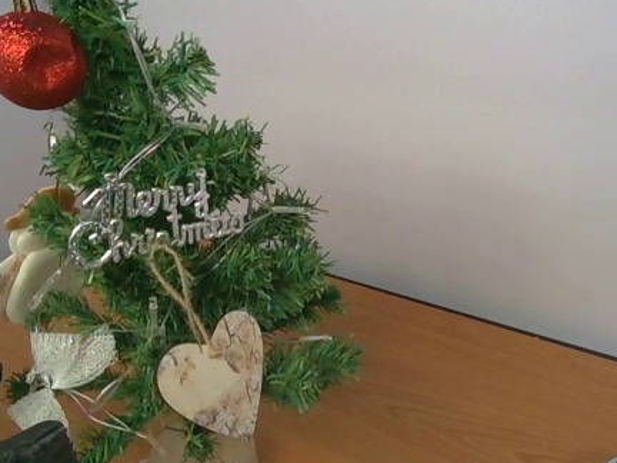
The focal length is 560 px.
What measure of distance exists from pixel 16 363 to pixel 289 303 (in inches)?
19.10

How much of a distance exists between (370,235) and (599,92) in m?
0.347

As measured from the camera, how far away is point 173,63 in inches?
13.12

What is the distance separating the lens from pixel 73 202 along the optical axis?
43.9 centimetres

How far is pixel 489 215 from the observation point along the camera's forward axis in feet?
2.241

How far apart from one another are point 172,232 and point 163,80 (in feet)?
0.289

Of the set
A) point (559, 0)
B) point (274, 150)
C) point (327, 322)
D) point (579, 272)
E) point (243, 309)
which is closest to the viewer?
point (243, 309)

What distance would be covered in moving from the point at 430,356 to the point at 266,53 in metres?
0.444

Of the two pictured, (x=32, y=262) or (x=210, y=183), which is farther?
(x=32, y=262)

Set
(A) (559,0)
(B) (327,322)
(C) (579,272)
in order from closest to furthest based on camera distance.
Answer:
(A) (559,0), (C) (579,272), (B) (327,322)

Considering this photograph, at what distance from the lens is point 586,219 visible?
61.9cm

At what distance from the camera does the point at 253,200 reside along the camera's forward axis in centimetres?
37.0

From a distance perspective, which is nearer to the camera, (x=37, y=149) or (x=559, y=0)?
(x=559, y=0)

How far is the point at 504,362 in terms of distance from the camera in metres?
0.648

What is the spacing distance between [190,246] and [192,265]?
0.019 metres

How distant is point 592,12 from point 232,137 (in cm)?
39.6

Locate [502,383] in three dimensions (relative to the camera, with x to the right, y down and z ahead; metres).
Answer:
(0.222, 0.174, 0.618)

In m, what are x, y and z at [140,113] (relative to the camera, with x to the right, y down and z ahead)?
(-0.095, -0.066, 0.326)

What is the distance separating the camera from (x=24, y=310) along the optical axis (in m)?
0.443

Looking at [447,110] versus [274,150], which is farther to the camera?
[274,150]

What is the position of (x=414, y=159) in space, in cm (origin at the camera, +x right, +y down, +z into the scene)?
(13.4, -9.0, 70.4)

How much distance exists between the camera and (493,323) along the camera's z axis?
2.397ft

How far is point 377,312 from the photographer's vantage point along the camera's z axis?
2.459ft
